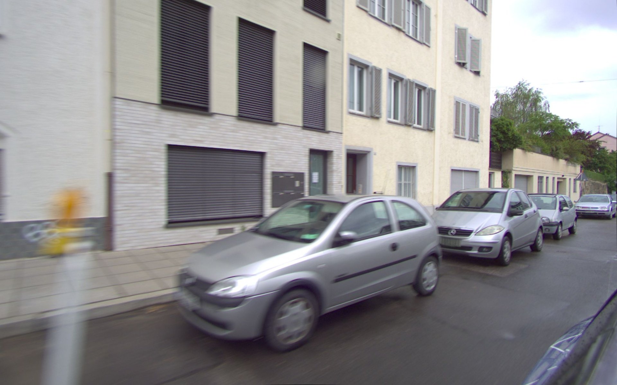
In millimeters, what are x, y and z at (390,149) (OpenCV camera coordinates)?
(3284, -1466, 12145)

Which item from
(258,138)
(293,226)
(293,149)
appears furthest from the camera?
(293,149)

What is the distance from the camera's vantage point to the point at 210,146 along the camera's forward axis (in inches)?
291

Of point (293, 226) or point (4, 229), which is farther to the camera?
point (4, 229)

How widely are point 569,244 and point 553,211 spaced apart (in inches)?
59.3

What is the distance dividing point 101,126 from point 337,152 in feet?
20.4

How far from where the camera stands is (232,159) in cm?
777

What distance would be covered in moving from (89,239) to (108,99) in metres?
2.57

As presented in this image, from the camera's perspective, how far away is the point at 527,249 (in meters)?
8.12

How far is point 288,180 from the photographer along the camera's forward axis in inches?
340

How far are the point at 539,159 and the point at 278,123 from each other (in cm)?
2473

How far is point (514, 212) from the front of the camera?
685cm

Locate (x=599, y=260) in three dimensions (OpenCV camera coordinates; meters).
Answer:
(6.27, 1.46, 6.77)

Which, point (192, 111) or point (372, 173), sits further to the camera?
point (372, 173)

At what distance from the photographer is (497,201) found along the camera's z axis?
24.3 ft

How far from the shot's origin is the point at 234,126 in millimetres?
7619

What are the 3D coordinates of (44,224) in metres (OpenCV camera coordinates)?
(-4.53, 0.59, 5.55)

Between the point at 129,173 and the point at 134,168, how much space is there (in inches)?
4.9

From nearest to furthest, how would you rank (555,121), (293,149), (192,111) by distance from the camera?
(192,111) < (293,149) < (555,121)

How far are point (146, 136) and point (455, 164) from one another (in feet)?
45.7

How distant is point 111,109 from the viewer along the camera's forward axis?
19.8ft

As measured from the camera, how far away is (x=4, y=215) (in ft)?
17.2

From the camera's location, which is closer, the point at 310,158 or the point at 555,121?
the point at 310,158
